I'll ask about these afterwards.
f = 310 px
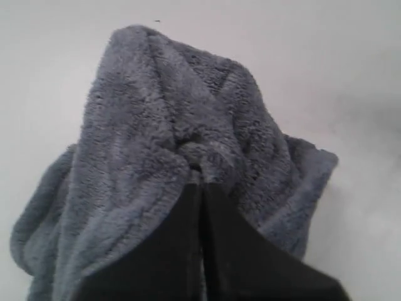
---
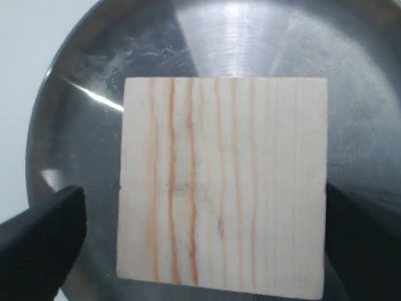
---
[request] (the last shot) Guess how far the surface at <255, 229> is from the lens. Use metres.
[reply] 0.114 m
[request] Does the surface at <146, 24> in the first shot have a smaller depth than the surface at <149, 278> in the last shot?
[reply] No
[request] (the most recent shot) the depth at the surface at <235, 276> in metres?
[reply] 0.114 m
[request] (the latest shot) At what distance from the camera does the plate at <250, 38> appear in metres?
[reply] 0.193 m
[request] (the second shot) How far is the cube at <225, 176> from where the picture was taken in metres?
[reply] 0.117 m
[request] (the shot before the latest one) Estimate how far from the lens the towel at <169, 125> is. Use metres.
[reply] 0.183 m
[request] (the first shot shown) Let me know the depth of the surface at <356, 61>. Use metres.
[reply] 0.321 m
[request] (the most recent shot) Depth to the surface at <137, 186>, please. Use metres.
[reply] 0.123 m
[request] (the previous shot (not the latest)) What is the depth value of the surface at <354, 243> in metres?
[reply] 0.250 m
